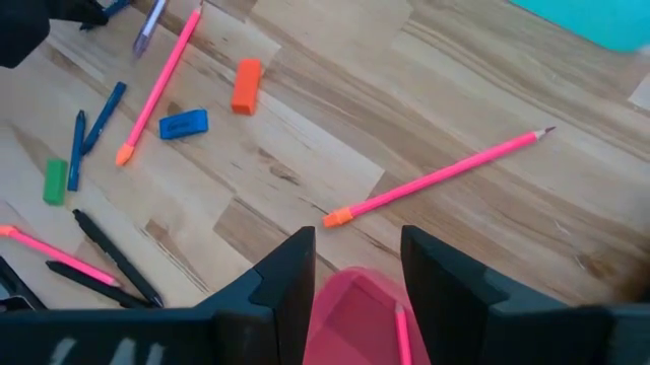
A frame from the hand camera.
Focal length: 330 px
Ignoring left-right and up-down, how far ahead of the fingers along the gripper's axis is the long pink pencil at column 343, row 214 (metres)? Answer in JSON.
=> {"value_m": 0.145}
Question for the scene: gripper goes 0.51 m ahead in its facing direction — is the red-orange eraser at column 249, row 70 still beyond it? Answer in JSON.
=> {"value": false}
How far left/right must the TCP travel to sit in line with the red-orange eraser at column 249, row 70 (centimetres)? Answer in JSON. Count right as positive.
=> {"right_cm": -8.8}
